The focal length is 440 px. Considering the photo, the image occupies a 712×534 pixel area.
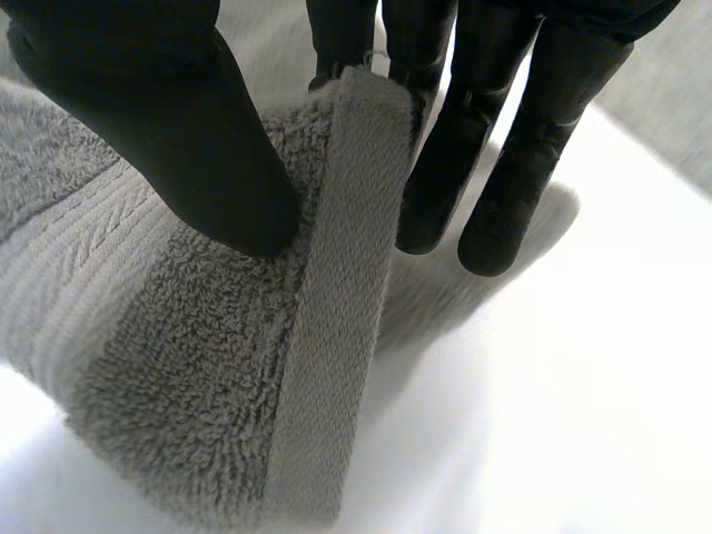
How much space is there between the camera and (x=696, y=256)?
394 mm

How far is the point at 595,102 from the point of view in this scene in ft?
1.655

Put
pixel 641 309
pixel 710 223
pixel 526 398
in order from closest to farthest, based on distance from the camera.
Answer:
pixel 526 398 < pixel 641 309 < pixel 710 223

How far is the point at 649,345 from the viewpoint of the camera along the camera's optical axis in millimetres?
311

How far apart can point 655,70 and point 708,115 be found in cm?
7.0

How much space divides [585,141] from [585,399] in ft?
0.952

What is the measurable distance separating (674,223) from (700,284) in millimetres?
72

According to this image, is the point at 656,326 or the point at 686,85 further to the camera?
the point at 686,85

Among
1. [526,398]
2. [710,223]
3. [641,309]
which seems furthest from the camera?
[710,223]

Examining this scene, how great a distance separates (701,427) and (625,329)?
72 mm

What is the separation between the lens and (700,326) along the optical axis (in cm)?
33.9

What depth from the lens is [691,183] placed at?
0.481m

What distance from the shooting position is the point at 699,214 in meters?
0.442

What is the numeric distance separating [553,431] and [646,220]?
0.832ft

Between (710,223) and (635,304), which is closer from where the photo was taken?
(635,304)

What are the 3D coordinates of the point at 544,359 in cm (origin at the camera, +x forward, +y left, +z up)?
(27.6, -12.2, -6.1)

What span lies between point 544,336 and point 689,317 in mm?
150

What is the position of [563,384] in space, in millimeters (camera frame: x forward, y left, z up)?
(271, -131, -75)

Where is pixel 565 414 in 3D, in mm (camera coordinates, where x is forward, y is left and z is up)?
(259, -127, -90)

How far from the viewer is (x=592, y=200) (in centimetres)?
38.8

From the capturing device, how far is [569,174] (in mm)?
402

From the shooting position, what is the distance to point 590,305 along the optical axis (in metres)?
0.313

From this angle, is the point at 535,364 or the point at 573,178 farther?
the point at 573,178
